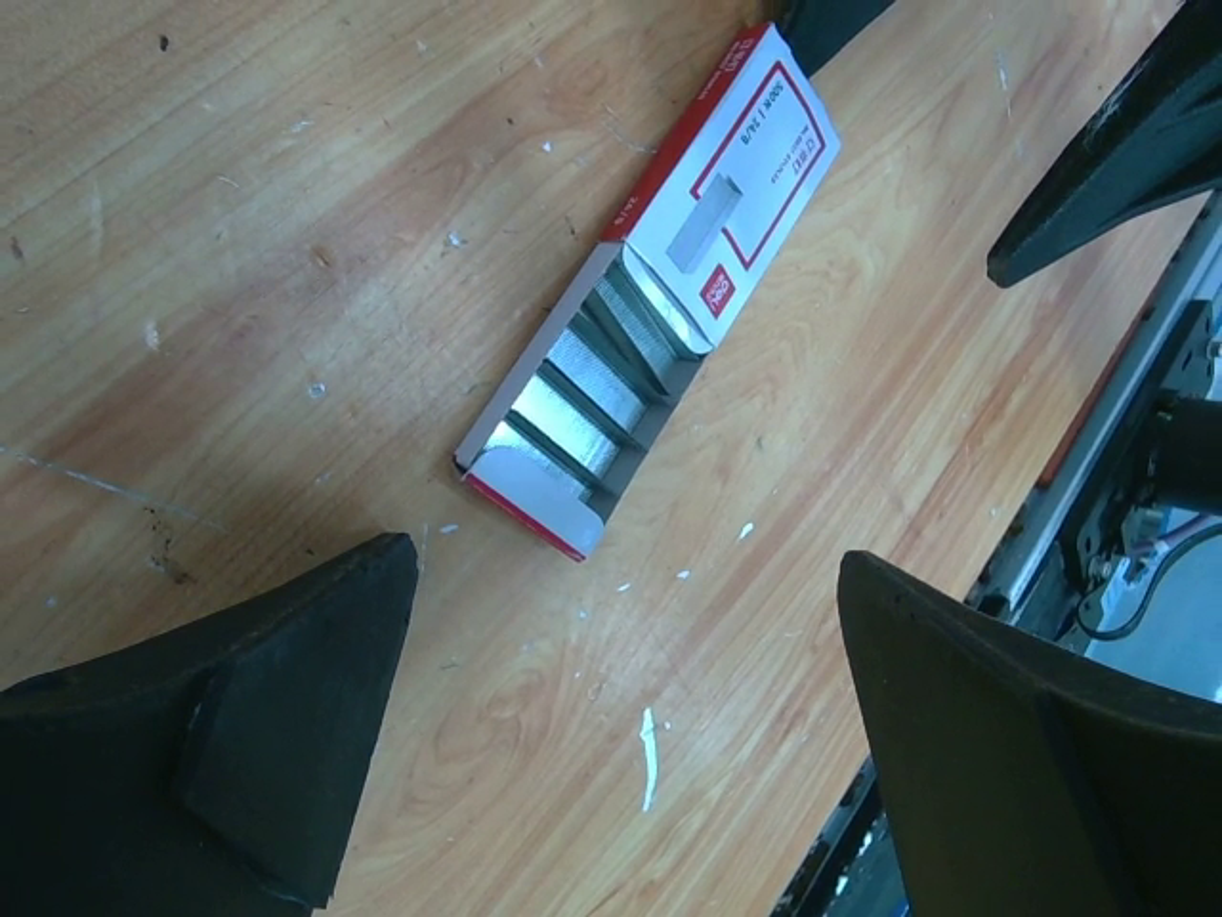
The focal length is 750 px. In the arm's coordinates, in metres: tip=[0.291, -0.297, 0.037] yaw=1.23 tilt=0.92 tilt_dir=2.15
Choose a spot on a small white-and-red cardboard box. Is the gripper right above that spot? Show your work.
Small white-and-red cardboard box: pixel (562, 438)
Where the gripper would land: (560, 534)
Offset right in the image: about 0.001 m
Offset up in the image: about 0.022 m
Image right, in the arm's axes = (cos(yaw), sin(yaw)) = (cos(1.23), sin(1.23)) = (0.334, 0.942)
Image up, in the arm's axes = (-sin(yaw), cos(yaw)) = (-0.942, 0.334)
Move = offset right * image right + offset up * image up = 0.001 * (0.334, 0.942) + 0.022 * (-0.942, 0.334) = (-0.020, 0.008) m
Goal = tip + move = (0.291, -0.297) + (-0.020, 0.008) = (0.271, -0.289) m
Distance to move = sqrt((-0.020)^2 + 0.008^2) = 0.022 m
Lined up (within 0.02 m)? 0.022 >= 0.02, so no
